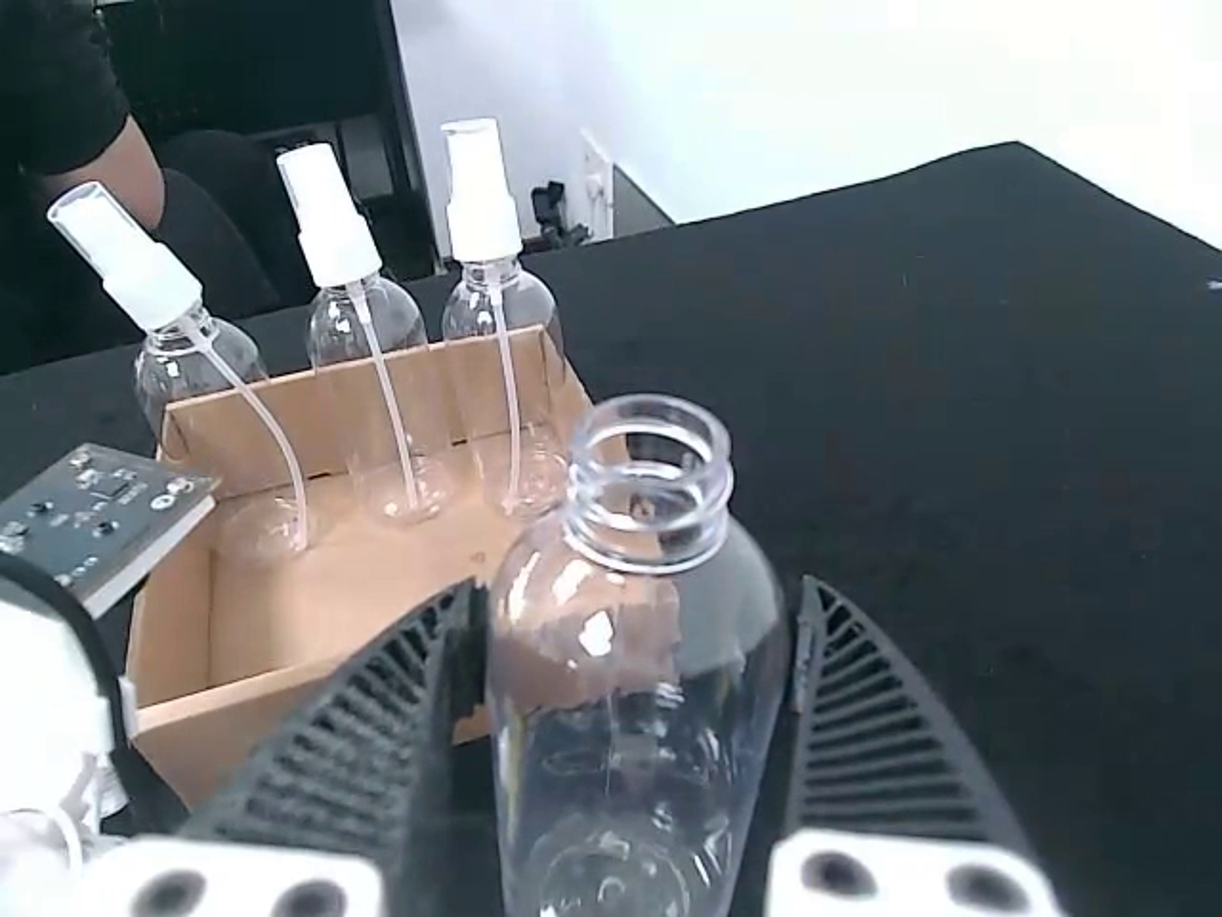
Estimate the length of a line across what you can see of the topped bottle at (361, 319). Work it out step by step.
Actual size: about 13.4 cm
Edge pixels: (321, 145), (409, 522)
Apparent size = sqrt((409 - 321)^2 + (522 - 145)^2) = 387 px
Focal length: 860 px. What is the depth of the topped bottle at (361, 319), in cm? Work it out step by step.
Depth = focal length * actual size / apparent size = 860 * 13.4 / 387 = 29.8 cm
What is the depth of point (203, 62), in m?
1.197
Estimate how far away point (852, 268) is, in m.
0.430
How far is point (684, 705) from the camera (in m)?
0.115
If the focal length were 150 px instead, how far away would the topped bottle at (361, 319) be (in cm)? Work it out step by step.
Depth = focal length * actual size / apparent size = 150 * 13.4 / 387 = 5.2 cm
